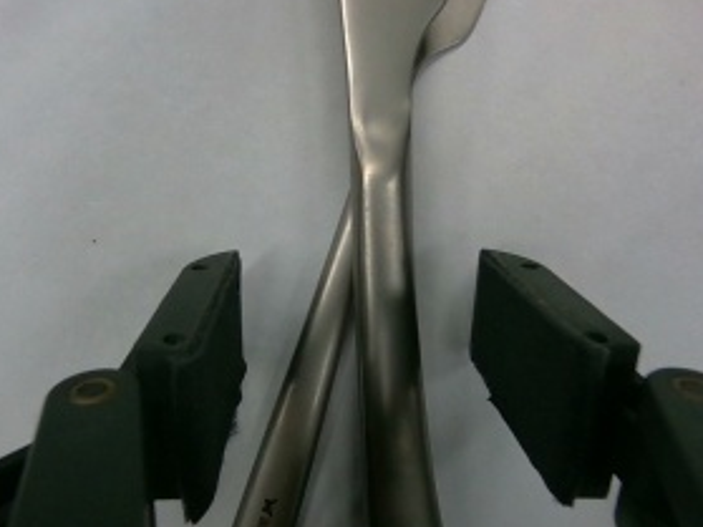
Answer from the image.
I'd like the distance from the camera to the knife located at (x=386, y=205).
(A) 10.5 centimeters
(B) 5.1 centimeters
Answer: (A) 10.5 centimeters
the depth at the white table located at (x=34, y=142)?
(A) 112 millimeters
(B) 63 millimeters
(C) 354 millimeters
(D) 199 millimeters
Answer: (A) 112 millimeters
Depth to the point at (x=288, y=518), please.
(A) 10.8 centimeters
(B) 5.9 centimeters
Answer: (A) 10.8 centimeters
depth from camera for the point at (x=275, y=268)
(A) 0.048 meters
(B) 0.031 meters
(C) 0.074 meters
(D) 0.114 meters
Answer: (D) 0.114 meters
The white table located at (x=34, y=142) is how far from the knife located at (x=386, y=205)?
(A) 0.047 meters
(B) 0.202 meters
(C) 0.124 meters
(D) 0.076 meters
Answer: (D) 0.076 meters
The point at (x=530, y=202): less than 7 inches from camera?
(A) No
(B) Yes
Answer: (B) Yes
